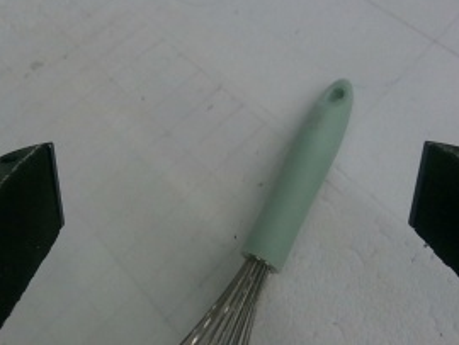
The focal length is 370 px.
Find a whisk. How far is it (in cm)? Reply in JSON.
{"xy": [223, 327], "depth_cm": 18.1}
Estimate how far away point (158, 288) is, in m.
0.191
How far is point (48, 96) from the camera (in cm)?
24.7
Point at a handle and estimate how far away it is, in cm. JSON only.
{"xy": [313, 148], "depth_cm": 20.0}
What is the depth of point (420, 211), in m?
0.089
